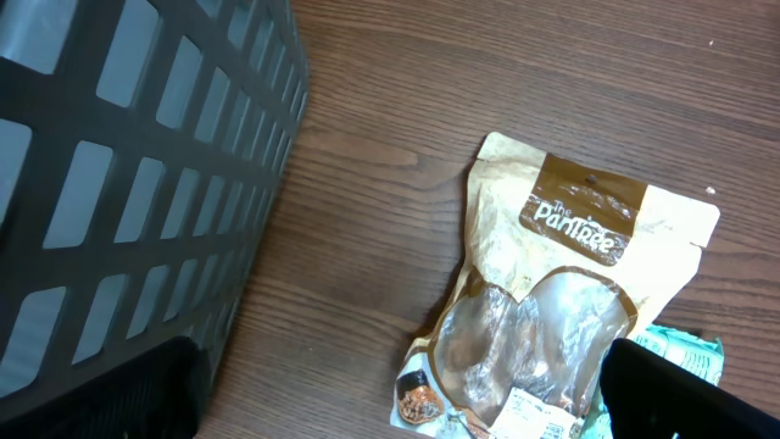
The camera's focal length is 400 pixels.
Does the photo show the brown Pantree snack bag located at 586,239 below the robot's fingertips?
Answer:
No.
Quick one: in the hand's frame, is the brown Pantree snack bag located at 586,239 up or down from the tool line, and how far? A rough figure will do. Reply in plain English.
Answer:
The up/down offset of the brown Pantree snack bag located at 586,239 from the tool axis, in the end effector's frame, is 5cm down.
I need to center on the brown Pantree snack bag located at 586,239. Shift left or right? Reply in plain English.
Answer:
To grasp the brown Pantree snack bag located at 586,239, the jaws have to slide right.
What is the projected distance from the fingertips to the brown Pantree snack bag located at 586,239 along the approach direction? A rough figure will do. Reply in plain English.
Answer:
Measured along the approach axis, the fingertips are short of the brown Pantree snack bag located at 586,239 by 16cm.
